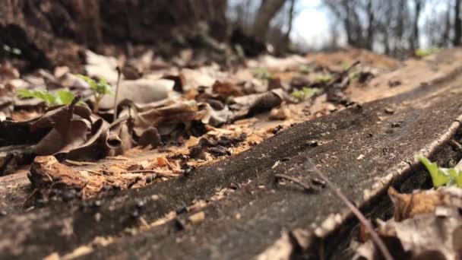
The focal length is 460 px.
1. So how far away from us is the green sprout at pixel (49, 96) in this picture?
That's 27.1 cm.
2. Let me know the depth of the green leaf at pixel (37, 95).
Its depth is about 26.8 cm.
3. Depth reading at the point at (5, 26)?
It's roughly 41.5 cm from the lens.
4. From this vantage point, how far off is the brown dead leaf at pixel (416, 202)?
That's 18.8 cm.
